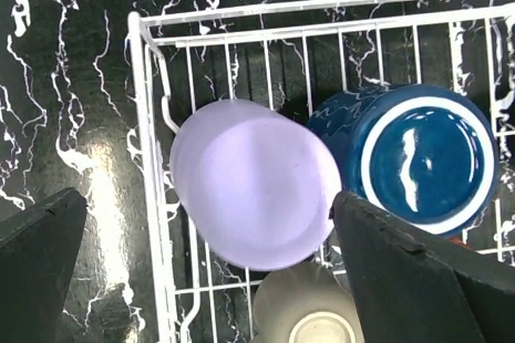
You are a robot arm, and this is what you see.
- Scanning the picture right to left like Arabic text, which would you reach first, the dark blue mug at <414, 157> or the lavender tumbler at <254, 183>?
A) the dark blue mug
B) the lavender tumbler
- A
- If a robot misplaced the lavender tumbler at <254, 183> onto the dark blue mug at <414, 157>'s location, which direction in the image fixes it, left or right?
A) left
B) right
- A
